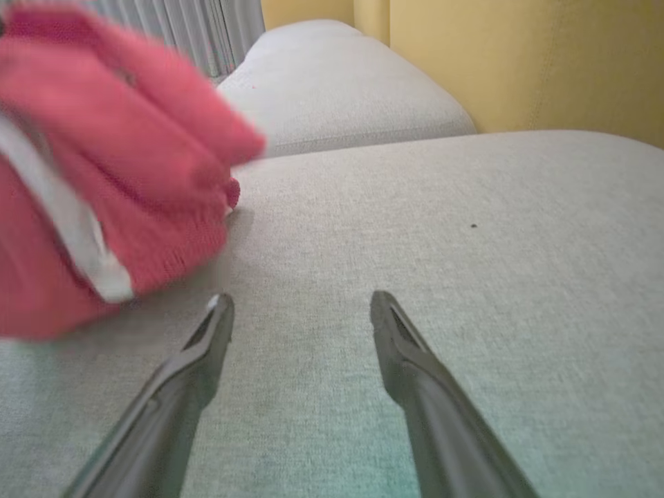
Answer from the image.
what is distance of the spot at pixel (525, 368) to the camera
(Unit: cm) 15cm
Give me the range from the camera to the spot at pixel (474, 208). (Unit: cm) 26cm
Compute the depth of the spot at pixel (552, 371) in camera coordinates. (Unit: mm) 154mm
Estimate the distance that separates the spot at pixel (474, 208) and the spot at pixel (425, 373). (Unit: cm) 21cm
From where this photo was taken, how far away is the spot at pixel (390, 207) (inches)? 10in
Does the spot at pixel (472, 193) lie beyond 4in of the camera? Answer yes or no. yes
